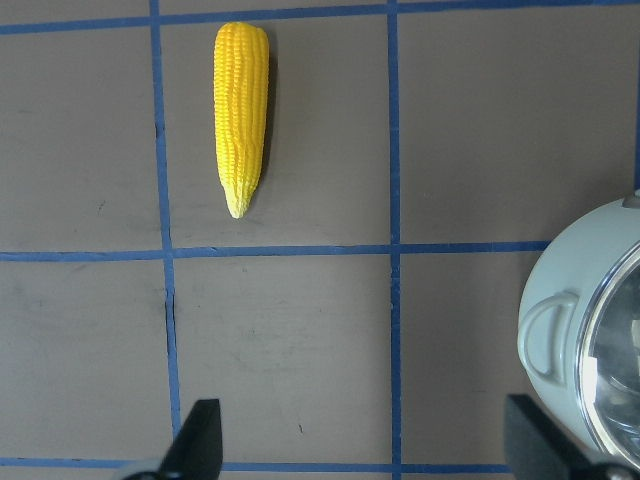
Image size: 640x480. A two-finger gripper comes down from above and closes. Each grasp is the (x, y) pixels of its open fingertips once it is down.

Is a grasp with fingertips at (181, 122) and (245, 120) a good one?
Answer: No

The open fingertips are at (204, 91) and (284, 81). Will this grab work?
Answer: Yes

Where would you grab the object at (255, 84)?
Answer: [[210, 125], [277, 126]]

